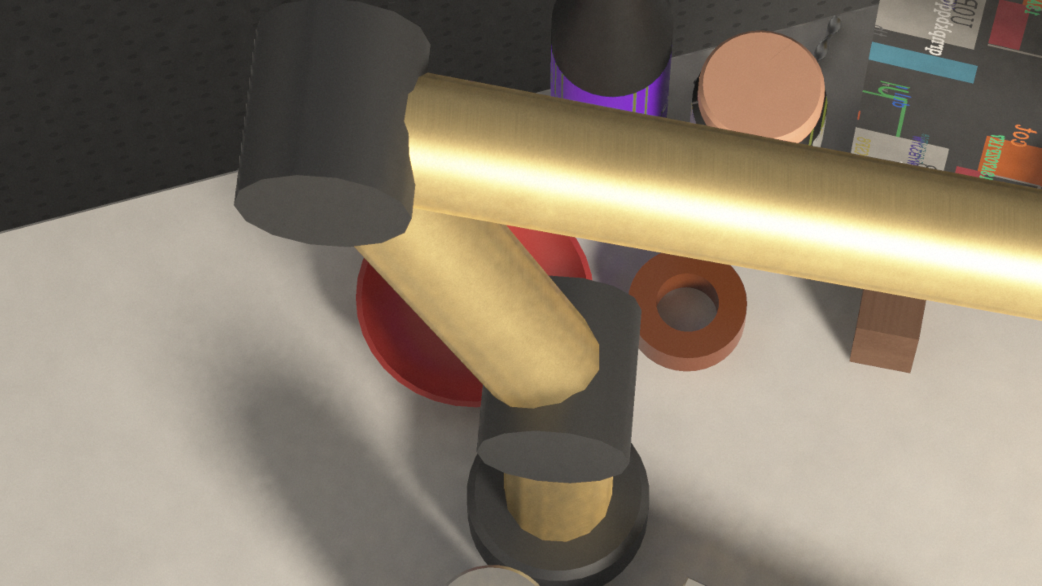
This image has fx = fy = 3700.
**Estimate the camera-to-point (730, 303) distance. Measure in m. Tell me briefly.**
That's 1.89 meters.

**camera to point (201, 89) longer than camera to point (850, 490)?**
yes

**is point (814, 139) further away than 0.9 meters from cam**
yes

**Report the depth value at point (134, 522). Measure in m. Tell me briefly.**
1.86 meters.

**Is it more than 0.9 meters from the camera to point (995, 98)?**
yes

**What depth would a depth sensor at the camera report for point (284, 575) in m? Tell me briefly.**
Close to 1.85 meters.

